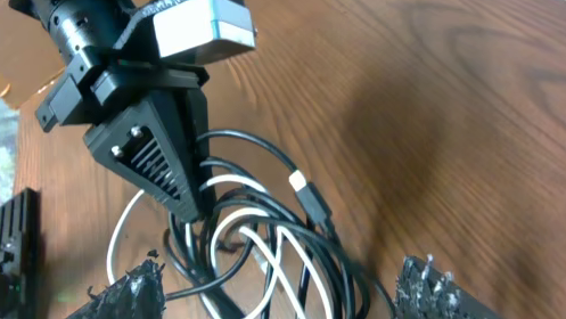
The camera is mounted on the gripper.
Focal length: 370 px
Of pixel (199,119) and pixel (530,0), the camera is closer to pixel (199,119).
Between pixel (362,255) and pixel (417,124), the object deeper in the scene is pixel (417,124).
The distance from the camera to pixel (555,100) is 35.4 centimetres.
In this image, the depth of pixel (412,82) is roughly 43.3 centimetres.
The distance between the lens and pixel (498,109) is 37.2 centimetres.
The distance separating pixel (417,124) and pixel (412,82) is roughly 6.3 centimetres.
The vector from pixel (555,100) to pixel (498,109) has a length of 4.7 centimetres.
